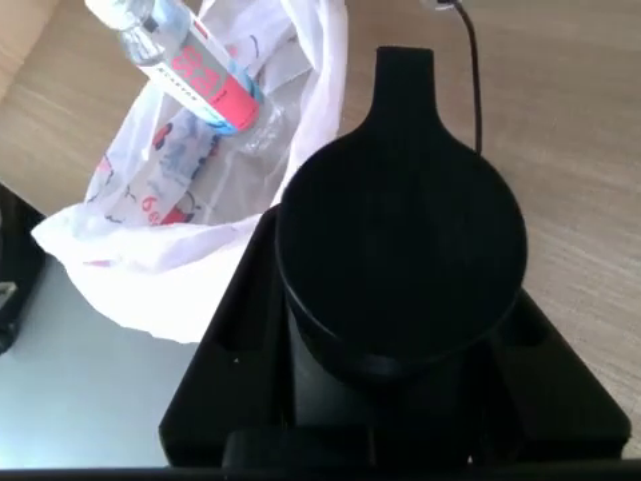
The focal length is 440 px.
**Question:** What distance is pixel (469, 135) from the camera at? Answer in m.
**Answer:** About 0.360 m.

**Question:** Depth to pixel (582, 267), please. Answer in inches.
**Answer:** About 12.0 in.

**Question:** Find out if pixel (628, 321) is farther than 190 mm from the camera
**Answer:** Yes.

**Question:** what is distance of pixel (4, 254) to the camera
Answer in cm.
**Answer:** About 133.1 cm.

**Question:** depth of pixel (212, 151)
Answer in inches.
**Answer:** About 18.1 in.

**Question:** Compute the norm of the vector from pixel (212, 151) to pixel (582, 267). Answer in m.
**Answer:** About 0.360 m.

